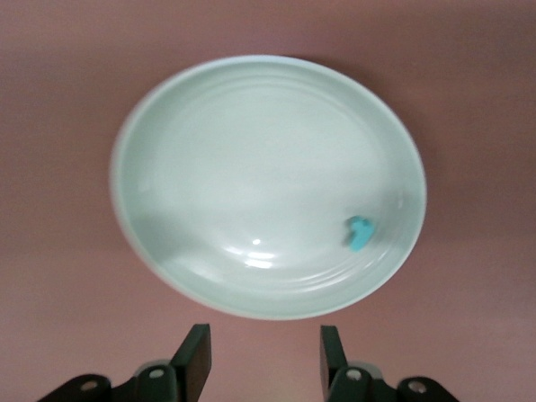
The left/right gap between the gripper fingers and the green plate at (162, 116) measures 6.7 centimeters left.
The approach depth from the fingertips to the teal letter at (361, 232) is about 9.1 centimeters.
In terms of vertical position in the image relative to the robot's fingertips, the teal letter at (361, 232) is further up.
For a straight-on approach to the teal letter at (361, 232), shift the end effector 6.3 centimeters right and 3.8 centimeters up.
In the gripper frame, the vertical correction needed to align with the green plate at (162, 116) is 11.5 centimeters up.
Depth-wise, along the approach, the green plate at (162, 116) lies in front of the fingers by 6.5 centimeters.
